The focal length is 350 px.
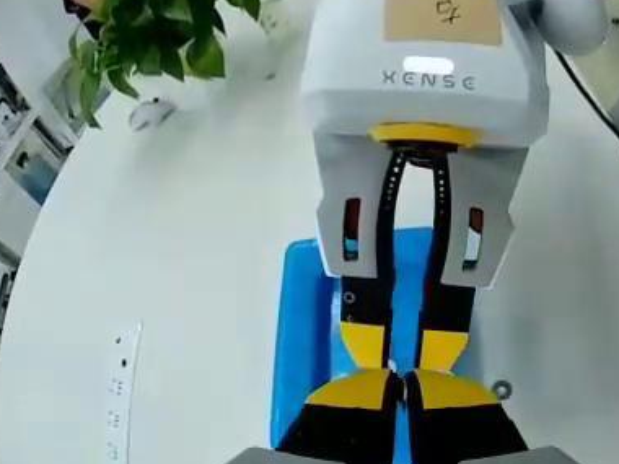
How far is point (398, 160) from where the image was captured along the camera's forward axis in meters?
0.135

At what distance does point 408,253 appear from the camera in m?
0.260

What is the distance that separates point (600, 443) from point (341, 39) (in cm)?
29.5

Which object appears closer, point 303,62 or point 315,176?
point 315,176

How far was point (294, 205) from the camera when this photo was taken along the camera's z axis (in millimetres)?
375

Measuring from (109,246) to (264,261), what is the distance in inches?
11.91

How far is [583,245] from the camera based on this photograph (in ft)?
0.753

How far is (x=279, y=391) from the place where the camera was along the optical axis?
0.740 ft

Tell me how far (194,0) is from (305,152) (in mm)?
281

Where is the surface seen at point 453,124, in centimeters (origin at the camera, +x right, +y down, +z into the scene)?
(3.1, -2.4, 6.9)

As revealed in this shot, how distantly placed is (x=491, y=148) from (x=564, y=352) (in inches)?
7.62

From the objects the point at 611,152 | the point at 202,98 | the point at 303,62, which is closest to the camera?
the point at 611,152

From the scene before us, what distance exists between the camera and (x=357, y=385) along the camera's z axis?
0.335 feet

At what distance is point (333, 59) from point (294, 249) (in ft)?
0.704

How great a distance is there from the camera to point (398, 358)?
9.82 inches

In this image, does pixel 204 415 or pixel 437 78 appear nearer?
pixel 437 78

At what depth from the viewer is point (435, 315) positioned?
0.141 meters

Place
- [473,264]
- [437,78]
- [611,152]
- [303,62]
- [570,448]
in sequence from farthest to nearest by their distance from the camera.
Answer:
[303,62] → [611,152] → [570,448] → [473,264] → [437,78]

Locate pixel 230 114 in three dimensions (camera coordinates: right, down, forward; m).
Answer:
(-0.136, -0.185, 0.530)

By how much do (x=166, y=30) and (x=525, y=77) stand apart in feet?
1.669

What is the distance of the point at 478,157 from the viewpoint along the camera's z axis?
120 mm

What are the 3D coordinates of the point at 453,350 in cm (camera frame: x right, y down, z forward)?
(6.3, 5.5, 14.0)

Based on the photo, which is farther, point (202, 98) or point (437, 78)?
point (202, 98)
